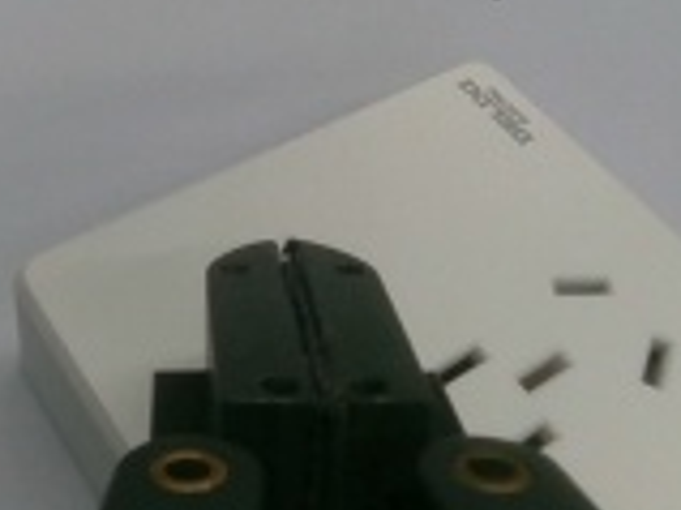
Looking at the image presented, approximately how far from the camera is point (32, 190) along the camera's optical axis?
0.15 m

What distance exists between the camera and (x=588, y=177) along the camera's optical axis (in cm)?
14.7

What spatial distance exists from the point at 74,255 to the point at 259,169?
1.20 inches

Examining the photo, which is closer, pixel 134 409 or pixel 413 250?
pixel 134 409

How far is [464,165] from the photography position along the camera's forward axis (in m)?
0.14

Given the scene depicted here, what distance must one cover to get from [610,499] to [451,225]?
0.04 metres

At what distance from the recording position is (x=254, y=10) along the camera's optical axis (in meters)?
0.19

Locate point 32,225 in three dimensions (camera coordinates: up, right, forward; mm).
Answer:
(5, -52, 151)

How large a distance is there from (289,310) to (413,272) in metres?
0.04

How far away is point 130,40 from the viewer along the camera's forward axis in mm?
181

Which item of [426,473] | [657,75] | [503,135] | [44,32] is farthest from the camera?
[657,75]

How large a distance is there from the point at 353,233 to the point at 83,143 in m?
0.06

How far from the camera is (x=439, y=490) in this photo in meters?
0.07

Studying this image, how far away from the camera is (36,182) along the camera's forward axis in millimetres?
157

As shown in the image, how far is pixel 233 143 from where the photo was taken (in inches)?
6.69

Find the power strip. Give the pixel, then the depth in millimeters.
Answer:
(648, 400), 125 millimeters

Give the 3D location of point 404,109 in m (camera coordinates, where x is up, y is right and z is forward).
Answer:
(0.023, 0.009, 0.148)

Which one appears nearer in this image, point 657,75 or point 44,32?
point 44,32
